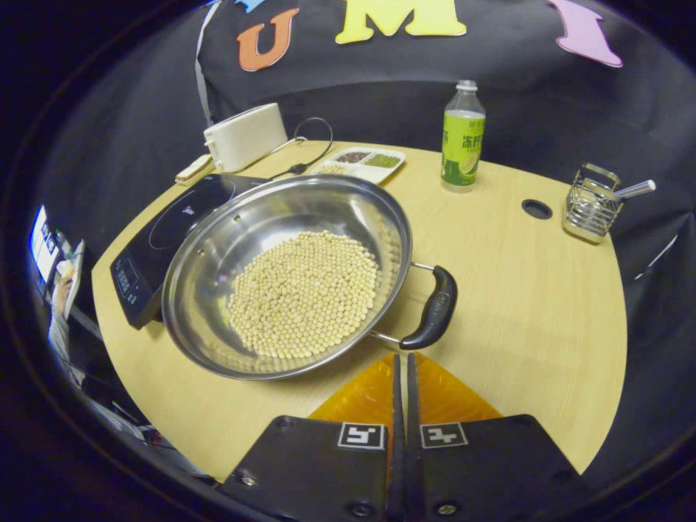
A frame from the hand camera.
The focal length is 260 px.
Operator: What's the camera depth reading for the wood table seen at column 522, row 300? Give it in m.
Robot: About 0.22m.
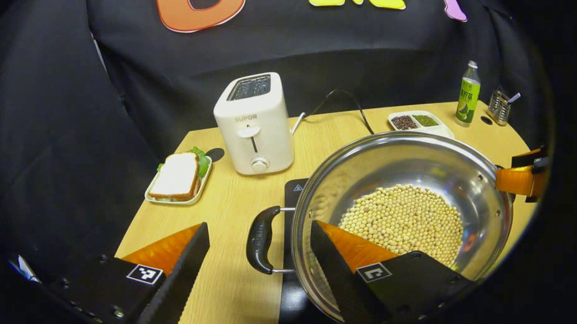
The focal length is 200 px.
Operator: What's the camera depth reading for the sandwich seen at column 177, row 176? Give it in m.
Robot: About 0.32m.
